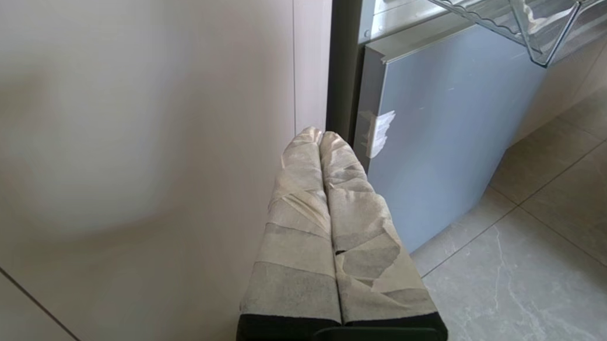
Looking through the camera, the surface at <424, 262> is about one thousand one hundred ninety-six millimetres away.
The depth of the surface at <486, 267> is one thousand one hundred ninety-two millimetres.
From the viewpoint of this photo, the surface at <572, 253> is one thousand two hundred twenty-one millimetres away.
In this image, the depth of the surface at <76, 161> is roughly four hundred twenty millimetres.
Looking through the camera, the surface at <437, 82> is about six hundred fifty-three millimetres away.
